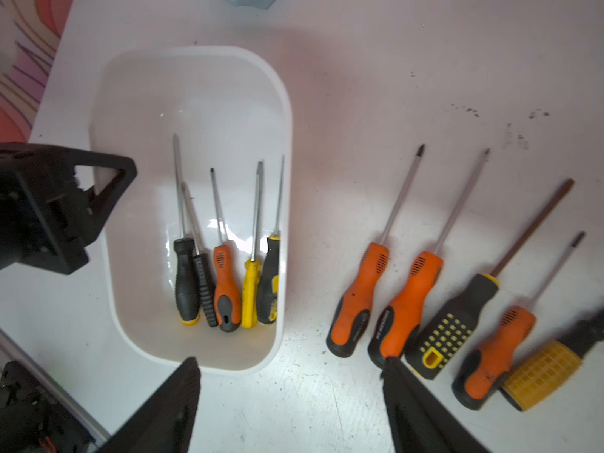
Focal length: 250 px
Which one is more in the foreground, the yellow-handled screwdriver at pixel [540, 372] or the spot at pixel [449, 375]?
A: the yellow-handled screwdriver at pixel [540, 372]
B: the spot at pixel [449, 375]
A: the yellow-handled screwdriver at pixel [540, 372]
does the spot at pixel [79, 428] sit closer to the lens than the spot at pixel [327, 270] does
A: No
B: Yes
A: No
Estimate the camera's range to the spot at pixel [404, 144].
A: 10 inches
B: 41 inches
C: 5 inches
D: 20 inches
A: 10 inches
I need to know which of the spot at pixel [299, 284] and the spot at pixel [113, 391] is farther from the camera.
A: the spot at pixel [299, 284]
B: the spot at pixel [113, 391]
B: the spot at pixel [113, 391]
Please estimate how far the spot at pixel [449, 375] lies from the spot at pixel [404, 144].
A: 8 inches
B: 15 inches
A: 8 inches
